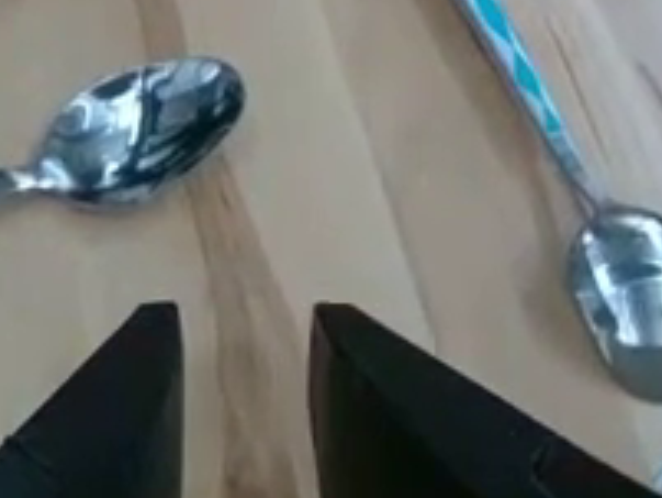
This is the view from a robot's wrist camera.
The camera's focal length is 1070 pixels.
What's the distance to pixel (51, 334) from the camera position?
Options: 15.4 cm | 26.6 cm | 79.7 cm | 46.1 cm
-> 26.6 cm
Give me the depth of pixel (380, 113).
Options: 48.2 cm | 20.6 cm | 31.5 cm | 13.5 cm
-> 31.5 cm
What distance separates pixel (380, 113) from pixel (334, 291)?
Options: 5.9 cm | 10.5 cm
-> 5.9 cm
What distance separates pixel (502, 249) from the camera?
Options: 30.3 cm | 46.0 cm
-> 30.3 cm
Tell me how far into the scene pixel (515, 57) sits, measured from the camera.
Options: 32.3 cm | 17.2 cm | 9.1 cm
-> 32.3 cm
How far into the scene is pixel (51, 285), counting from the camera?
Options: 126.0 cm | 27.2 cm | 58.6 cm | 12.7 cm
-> 27.2 cm
